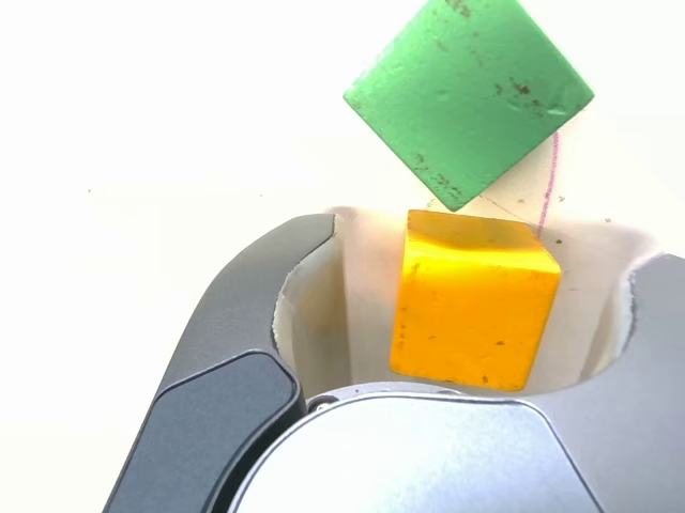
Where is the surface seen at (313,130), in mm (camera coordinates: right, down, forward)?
(-9, -43, 141)

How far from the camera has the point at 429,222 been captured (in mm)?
134

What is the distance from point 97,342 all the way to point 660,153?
9.25 inches

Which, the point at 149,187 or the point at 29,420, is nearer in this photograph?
the point at 149,187

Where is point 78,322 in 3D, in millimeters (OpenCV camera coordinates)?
(-122, 31, 194)

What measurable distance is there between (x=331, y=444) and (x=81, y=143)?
6.19 inches

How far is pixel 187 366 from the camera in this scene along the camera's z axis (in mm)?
73

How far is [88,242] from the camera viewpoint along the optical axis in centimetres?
17.5

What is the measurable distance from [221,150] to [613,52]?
0.126 m

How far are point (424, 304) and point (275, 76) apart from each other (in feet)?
0.287

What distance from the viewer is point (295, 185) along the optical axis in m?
0.150

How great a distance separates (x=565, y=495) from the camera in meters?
0.048

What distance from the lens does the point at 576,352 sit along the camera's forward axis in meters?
0.156

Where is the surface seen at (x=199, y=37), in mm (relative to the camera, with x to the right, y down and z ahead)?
(-46, -72, 136)

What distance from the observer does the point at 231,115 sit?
0.144 metres

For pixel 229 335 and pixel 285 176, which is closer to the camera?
pixel 229 335

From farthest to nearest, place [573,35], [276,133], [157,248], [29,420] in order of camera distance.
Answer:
[29,420] → [157,248] → [276,133] → [573,35]

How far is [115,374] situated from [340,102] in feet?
0.553

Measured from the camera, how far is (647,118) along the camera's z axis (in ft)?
0.401

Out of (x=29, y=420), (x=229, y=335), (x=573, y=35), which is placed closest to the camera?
(x=229, y=335)

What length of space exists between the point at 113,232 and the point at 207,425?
5.33 inches

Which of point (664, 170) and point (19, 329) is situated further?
point (19, 329)

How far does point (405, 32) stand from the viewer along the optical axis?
0.091m
